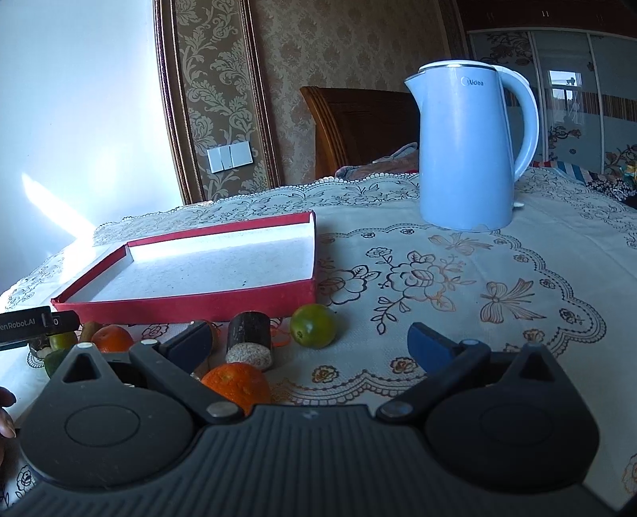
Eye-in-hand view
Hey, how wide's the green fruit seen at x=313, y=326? 35mm wide.
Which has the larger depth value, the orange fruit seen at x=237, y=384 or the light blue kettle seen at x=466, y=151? The light blue kettle is farther.
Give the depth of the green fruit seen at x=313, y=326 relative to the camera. Maybe 206mm.
